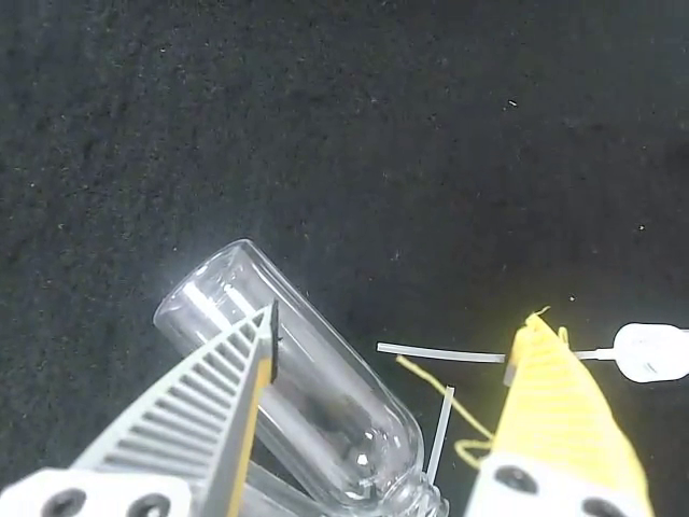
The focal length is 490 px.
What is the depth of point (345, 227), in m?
0.207
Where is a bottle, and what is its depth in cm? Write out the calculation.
Position in the image: (331, 422)
Edge pixels: (265, 443), (359, 357)
Size in the image = sqrt((359 - 265)**2 + (443 - 357)**2) = 127 px
True size ~ 4.1 cm
Distance = focal length * true size / size in the image = 490 * 4.1 / 127 = 15.8 cm
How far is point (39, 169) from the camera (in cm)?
19.6
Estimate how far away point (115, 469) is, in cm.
7.8
